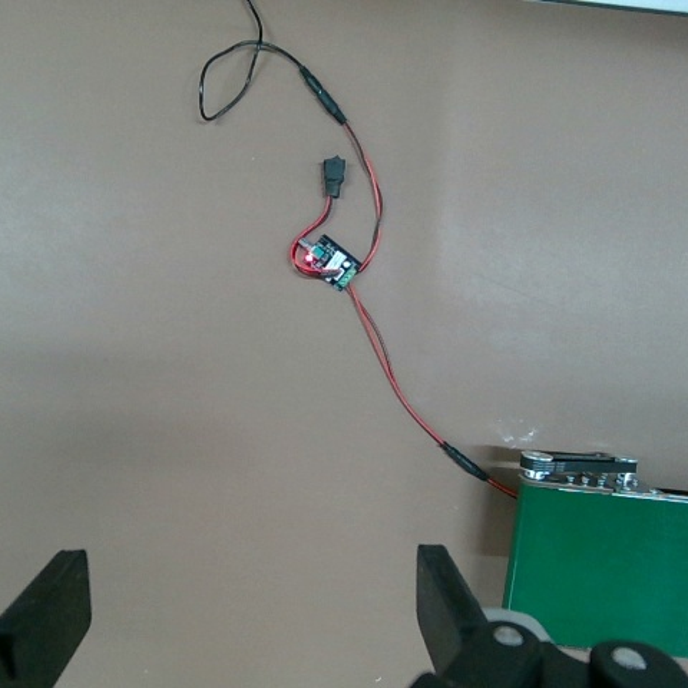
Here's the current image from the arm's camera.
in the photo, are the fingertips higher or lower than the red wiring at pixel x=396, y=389 Lower.
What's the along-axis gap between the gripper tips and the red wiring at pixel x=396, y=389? ~0.405 meters.
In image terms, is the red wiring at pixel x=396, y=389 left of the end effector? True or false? False.
